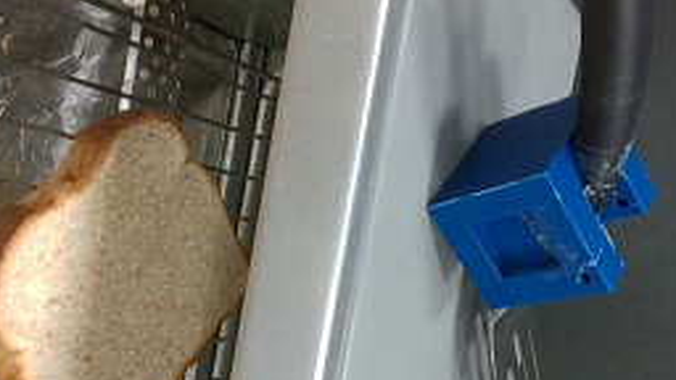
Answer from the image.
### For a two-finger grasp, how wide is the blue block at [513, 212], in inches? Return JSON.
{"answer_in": 1.6}

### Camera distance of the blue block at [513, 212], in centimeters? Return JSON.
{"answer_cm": 21.9}

